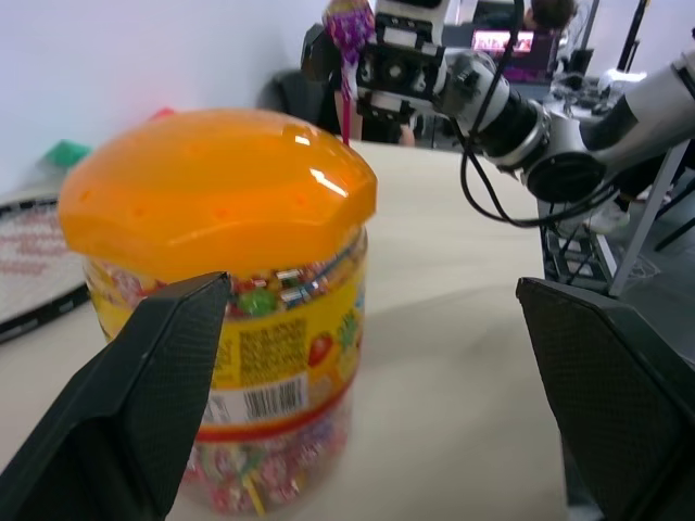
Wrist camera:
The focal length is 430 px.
| viewer distance to point <224, 390> | 17.8 cm |
| extra depth of point <268, 418> over point <98, 221> | 4.0 cm |
| point <224, 390>–point <268, 418> distance | 2.8 cm |
| point <396, 106> z-depth | 28.7 cm |
